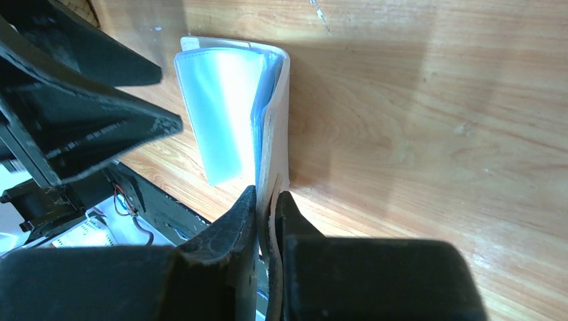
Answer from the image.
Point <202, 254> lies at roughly 2.7 in from the camera.
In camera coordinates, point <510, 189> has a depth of 4.6 in.
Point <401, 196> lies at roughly 6.0 in from the camera.
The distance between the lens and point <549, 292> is 5.0 in.
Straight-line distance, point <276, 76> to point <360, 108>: 1.7 in.
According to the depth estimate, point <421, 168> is 5.4 in from the camera.
